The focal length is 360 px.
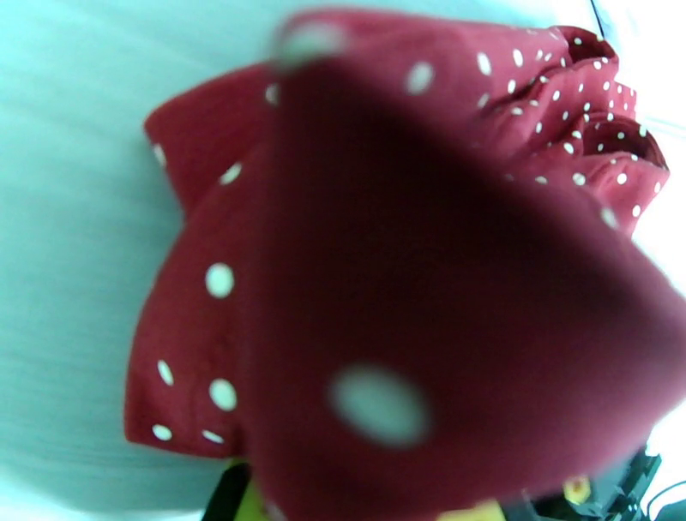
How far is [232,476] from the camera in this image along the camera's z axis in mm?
54

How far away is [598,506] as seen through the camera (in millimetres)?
120
